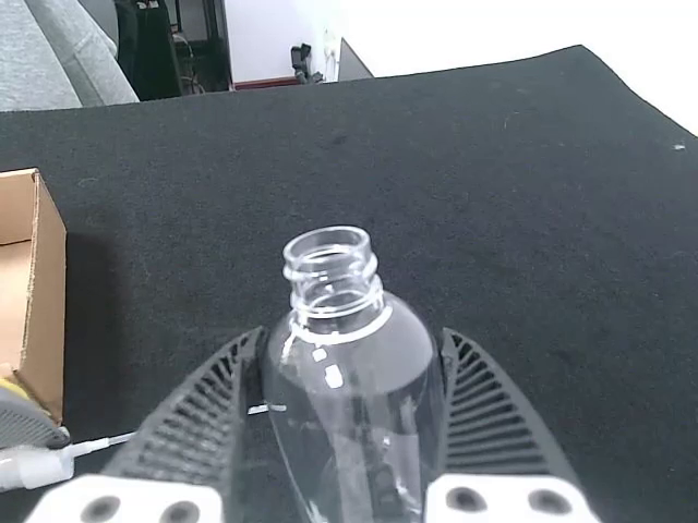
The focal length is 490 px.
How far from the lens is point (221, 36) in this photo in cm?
171.3

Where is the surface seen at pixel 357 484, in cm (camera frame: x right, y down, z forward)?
(0.3, 5.5, 11.9)

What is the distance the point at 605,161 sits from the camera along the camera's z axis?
383mm

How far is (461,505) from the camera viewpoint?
0.076 metres

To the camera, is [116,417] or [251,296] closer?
[116,417]

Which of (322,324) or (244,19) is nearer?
(322,324)

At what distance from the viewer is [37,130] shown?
1.328ft

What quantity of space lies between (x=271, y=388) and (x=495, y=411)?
0.177 feet

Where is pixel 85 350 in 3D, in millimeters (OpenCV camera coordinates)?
(-139, 51, 268)

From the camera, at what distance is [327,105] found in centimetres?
43.4

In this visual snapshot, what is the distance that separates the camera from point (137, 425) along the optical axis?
24.1 cm

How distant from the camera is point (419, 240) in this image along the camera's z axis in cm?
32.5

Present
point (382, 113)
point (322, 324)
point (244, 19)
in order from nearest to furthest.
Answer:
point (322, 324) → point (382, 113) → point (244, 19)

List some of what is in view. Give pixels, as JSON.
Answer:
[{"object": "uncapped bottle", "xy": [329, 274]}]

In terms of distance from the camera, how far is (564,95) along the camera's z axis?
444 millimetres

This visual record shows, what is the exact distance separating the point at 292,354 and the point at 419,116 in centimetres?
34.3

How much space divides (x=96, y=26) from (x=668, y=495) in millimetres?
675

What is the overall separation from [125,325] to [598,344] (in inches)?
10.37
